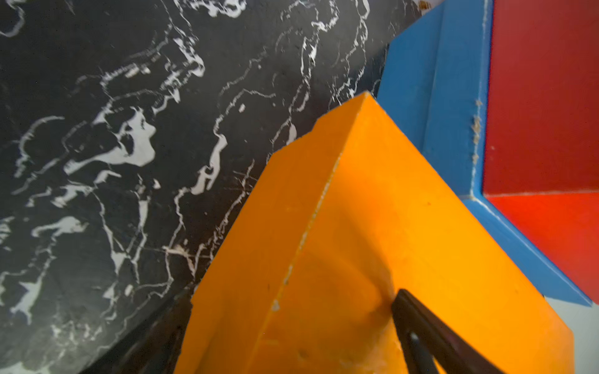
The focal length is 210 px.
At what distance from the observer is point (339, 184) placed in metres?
0.092

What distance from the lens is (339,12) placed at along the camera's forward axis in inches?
10.50

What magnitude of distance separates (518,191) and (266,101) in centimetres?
19.8

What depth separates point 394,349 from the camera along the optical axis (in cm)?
9.6

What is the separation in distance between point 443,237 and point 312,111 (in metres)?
0.164

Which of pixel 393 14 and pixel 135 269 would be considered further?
pixel 393 14

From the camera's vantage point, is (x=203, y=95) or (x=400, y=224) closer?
(x=400, y=224)

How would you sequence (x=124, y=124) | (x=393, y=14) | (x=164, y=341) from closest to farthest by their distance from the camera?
(x=164, y=341) < (x=124, y=124) < (x=393, y=14)

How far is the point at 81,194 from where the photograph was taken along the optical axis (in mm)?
133

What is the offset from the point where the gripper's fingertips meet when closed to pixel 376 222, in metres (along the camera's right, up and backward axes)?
(0.039, 0.033, -0.004)

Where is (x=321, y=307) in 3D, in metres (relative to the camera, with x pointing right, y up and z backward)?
(0.011, -0.046, -0.082)

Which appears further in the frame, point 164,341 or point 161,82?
point 161,82

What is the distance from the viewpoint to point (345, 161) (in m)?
0.095

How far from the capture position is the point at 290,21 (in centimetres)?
22.7

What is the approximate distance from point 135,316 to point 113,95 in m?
0.144

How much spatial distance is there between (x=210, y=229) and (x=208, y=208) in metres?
0.016

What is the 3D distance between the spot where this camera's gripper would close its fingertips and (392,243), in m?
0.054

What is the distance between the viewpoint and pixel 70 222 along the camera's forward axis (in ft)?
0.426

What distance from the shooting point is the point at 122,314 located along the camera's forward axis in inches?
5.42

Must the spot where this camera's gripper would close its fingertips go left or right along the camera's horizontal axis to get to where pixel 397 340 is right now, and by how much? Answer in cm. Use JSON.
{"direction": "right", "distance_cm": 4.9}

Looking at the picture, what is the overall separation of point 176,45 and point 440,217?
224 mm

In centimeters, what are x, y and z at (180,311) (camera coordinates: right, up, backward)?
(-4.5, -4.8, -8.4)

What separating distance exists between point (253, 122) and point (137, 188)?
4.06 inches

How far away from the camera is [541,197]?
12.2 cm

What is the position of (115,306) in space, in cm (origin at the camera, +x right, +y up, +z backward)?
(-11.6, -7.6, -13.6)

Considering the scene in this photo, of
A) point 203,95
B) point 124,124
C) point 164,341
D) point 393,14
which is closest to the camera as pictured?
point 164,341

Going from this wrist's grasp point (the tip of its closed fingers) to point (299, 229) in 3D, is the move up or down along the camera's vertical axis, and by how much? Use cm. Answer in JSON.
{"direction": "up", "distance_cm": 3.3}
